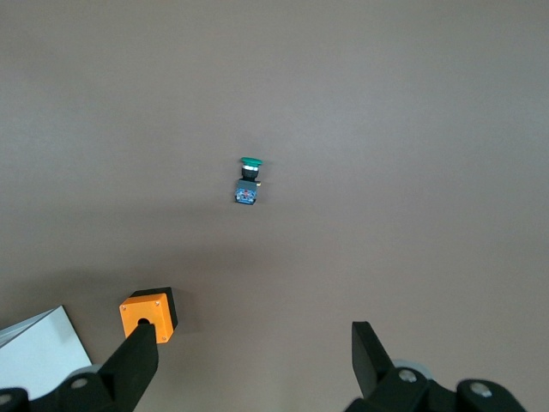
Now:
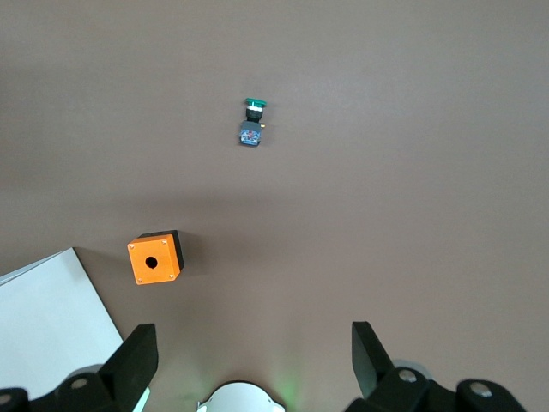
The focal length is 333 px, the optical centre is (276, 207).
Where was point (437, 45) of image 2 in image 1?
[429, 106]
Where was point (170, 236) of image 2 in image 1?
[163, 295]
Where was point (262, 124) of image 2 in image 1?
[257, 183]
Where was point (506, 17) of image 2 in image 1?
[494, 80]
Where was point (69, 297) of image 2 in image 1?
[57, 363]
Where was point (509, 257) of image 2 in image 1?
[509, 312]
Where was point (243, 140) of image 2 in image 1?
[238, 199]
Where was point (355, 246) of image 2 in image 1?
[353, 303]
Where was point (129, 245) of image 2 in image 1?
[122, 306]
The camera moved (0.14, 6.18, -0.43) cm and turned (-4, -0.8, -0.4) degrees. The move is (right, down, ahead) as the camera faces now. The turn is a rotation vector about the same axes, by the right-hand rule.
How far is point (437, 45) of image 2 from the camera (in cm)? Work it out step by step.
Same point in image 1: (429, 106)
Lens distortion: small
With the camera's turn undone = (429, 106) rotated by (4, 0.8, 0.4) degrees = (439, 80)
Disparity in y = 80 - 45 = 35 px
Pixels from centre = 80 - 207 = -127 px
Depth = (focal length * move down - pixels from centre * move ahead) / disparity = (333 * 6.18 - (-127) * (-0.43)) / 35 = (2057.94 - 54.61) / 35 = 2003.33 / 35 = 57.2 cm
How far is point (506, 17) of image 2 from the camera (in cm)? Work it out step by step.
Same point in image 1: (494, 80)
Lens distortion: small
With the camera's turn undone = (494, 80) rotated by (4, 0.8, 0.4) degrees = (508, 53)
Disparity in y = 53 - 17 = 36 px
Pixels from centre = 53 - 207 = -154 px
Depth = (focal length * move down - pixels from centre * move ahead) / disparity = (333 * 6.18 - (-154) * (-0.43)) / 36 = (2057.94 - 66.22) / 36 = 1991.72 / 36 = 55.3 cm
